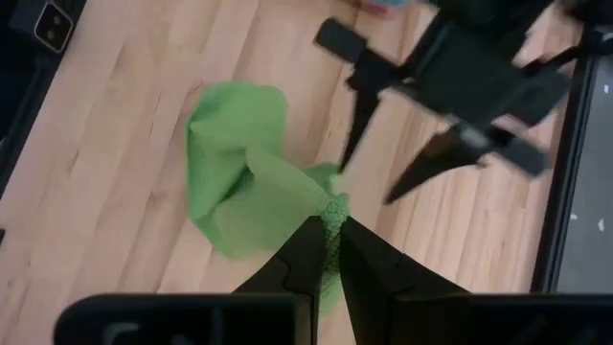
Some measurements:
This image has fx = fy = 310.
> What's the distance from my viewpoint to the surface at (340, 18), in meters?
0.449
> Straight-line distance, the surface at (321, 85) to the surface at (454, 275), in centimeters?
33.5
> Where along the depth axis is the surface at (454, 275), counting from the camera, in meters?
0.452
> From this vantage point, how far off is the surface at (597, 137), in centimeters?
51.1
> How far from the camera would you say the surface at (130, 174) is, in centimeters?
37.6
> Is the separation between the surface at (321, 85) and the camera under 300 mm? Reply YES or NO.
NO
